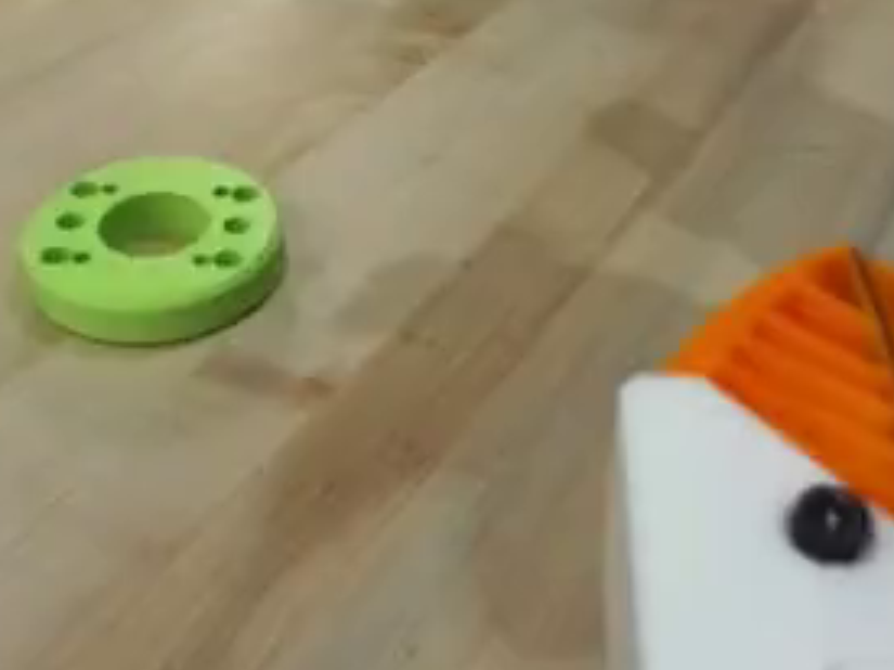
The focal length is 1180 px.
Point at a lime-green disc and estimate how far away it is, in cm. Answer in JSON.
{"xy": [154, 245], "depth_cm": 44.1}
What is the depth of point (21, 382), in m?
0.386
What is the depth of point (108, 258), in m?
0.407
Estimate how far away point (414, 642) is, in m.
0.323
